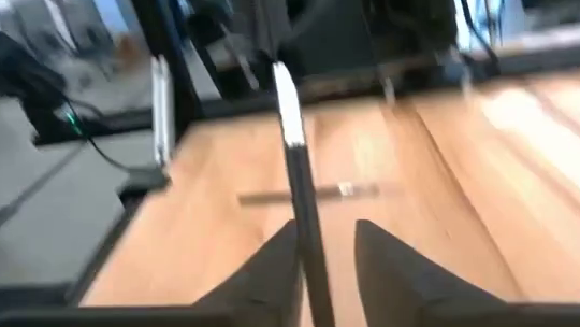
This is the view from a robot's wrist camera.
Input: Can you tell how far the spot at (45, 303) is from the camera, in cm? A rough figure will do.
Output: Around 29 cm.
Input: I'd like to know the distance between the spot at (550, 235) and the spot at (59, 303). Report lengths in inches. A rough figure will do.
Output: Around 16 in.
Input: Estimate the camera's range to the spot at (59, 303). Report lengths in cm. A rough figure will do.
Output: Around 29 cm.
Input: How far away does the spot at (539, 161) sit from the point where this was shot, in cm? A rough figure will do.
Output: Around 33 cm.
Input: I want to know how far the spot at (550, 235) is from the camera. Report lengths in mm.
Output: Around 253 mm.
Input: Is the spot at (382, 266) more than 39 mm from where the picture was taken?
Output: Yes.
